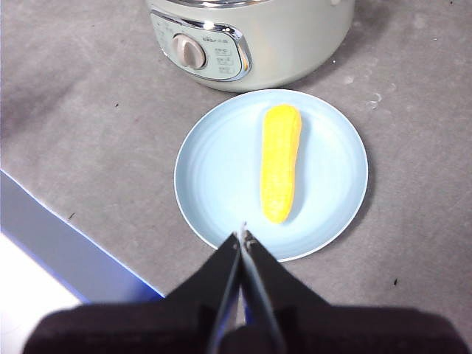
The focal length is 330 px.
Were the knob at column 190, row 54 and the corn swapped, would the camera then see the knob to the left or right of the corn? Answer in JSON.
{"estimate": "right"}
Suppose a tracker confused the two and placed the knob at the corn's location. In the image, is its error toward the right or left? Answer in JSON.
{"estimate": "right"}
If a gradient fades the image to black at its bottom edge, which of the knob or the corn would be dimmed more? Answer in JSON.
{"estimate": "the corn"}
